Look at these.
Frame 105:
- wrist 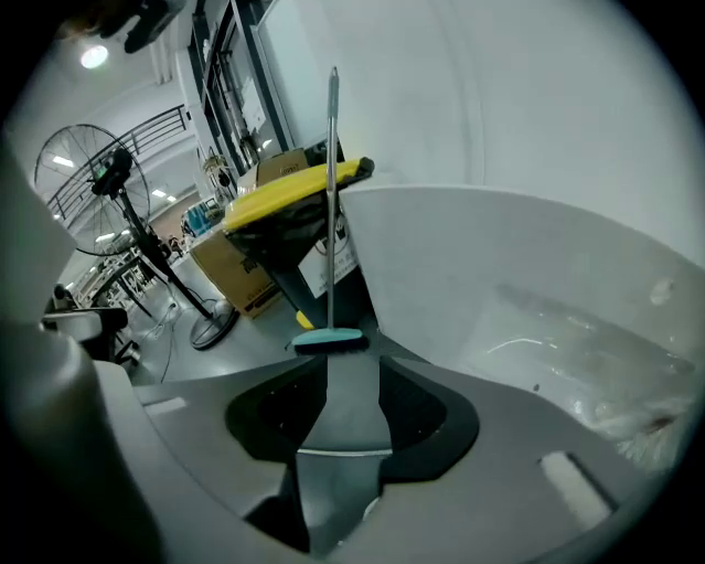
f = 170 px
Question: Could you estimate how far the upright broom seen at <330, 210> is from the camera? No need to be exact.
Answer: about 34 cm

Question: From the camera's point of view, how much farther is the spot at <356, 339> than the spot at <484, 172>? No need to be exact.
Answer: about 29 cm

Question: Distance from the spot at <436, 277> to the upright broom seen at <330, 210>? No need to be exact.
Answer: about 25 cm

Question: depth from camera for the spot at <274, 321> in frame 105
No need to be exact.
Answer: about 79 cm

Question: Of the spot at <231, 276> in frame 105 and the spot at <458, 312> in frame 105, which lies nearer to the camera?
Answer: the spot at <458, 312> in frame 105

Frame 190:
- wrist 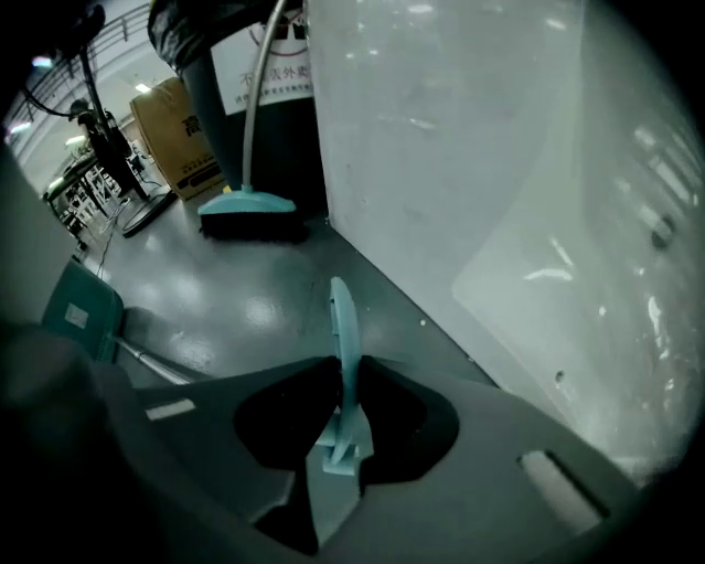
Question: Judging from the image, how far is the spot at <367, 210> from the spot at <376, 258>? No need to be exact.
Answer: about 9 cm

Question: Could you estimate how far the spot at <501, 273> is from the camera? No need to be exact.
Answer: about 13 cm

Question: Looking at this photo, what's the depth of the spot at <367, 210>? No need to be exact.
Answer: about 24 cm

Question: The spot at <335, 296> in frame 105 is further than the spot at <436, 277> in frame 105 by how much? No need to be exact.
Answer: about 24 cm

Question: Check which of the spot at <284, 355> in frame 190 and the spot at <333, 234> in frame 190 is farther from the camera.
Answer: the spot at <333, 234> in frame 190

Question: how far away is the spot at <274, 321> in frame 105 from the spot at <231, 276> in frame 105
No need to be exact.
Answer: about 31 cm

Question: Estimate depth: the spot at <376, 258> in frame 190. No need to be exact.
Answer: about 30 cm

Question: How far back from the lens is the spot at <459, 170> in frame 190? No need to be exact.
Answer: about 11 cm

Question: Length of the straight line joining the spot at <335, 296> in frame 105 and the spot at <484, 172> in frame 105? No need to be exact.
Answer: about 49 cm

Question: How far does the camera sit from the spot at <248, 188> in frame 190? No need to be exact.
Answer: about 27 cm

